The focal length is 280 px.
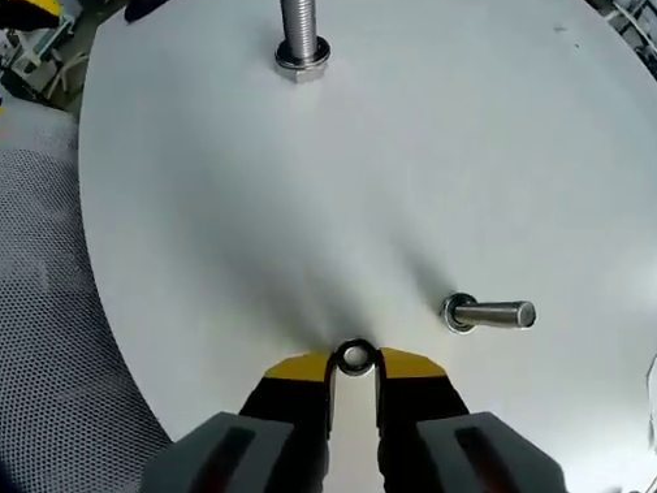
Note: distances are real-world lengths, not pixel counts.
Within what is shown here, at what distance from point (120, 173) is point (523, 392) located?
0.988ft

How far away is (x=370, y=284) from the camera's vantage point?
0.435 feet

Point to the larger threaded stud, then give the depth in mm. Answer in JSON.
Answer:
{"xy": [302, 27], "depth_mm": 118}

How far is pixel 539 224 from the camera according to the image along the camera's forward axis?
13.6cm

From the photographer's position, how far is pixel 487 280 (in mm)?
131

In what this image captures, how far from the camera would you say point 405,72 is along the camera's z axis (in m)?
0.159

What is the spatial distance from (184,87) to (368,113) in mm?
142

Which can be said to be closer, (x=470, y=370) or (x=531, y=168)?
(x=470, y=370)

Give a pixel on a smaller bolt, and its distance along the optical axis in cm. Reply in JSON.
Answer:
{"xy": [491, 314], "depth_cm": 8.6}

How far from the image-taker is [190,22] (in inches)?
7.23

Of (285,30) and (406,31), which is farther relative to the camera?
(406,31)

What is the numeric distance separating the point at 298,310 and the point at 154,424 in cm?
12.4

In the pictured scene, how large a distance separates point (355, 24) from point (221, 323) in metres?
0.240

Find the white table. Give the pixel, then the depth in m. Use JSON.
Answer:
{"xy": [427, 156], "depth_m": 0.145}

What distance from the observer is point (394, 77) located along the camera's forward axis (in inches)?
6.22

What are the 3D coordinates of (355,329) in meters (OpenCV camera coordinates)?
(0.013, 0.040, 0.128)

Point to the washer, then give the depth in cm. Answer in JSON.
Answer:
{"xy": [355, 357], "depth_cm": 12.5}

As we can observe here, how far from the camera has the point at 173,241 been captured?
139 mm

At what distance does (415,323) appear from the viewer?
128 mm

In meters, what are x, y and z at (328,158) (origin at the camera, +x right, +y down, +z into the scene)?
(0.000, -0.049, 0.146)
